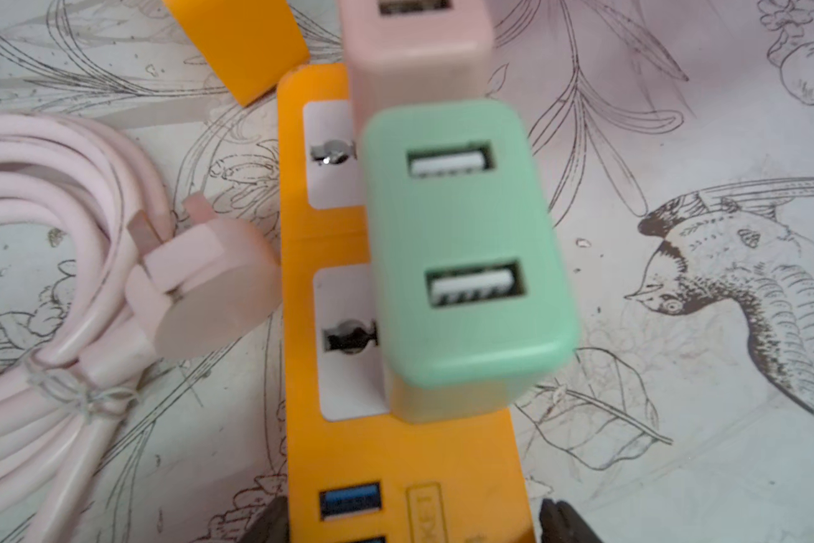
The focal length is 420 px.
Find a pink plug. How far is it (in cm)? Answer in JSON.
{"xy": [412, 42], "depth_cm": 6.0}
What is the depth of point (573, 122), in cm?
16.0
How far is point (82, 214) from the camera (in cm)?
12.9
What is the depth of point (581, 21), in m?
0.18
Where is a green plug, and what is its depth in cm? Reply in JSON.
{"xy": [465, 245], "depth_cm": 5.5}
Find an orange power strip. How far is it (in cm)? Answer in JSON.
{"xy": [465, 456], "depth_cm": 7.9}
